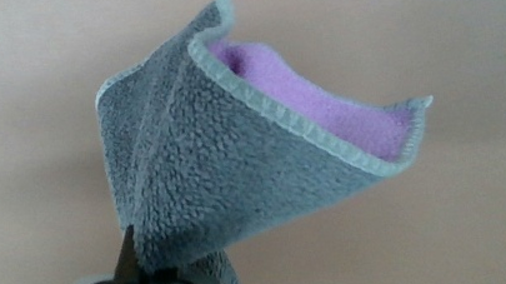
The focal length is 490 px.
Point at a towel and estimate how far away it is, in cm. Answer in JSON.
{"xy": [226, 147], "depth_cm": 12.2}
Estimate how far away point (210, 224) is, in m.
0.131
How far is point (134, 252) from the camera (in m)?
0.138
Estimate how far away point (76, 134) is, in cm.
57.3
